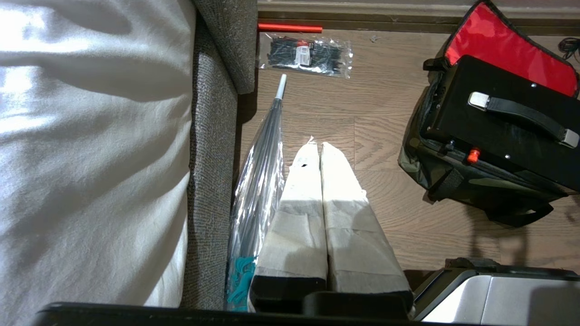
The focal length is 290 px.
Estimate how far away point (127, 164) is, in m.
0.221
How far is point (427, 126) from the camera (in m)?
0.576
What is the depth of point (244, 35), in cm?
47.6
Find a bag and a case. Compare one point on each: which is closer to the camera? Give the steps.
Bag: pixel (435, 168), depth ~ 61.8 cm
Case: pixel (498, 113), depth ~ 52.7 cm
Comparison: 52.7 < 61.8
Closer to the camera: case
